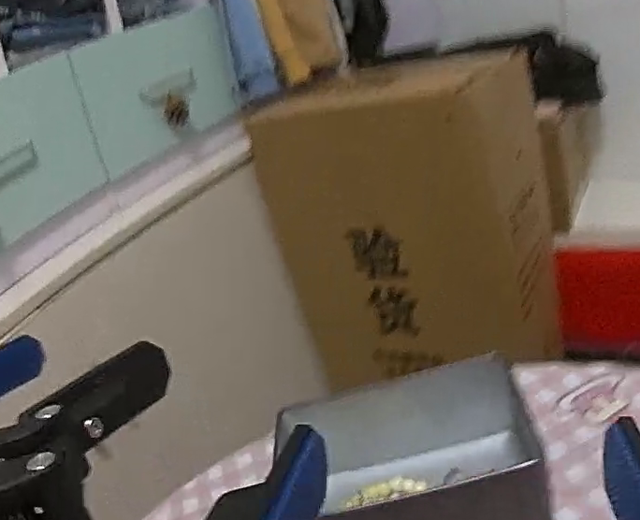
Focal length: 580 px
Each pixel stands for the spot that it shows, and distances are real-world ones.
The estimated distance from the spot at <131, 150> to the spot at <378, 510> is 88 cm.
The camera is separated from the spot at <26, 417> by 13 cm.
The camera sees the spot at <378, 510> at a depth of 26 cm.
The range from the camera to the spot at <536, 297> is 105 cm.
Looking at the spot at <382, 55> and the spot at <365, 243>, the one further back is the spot at <382, 55>.
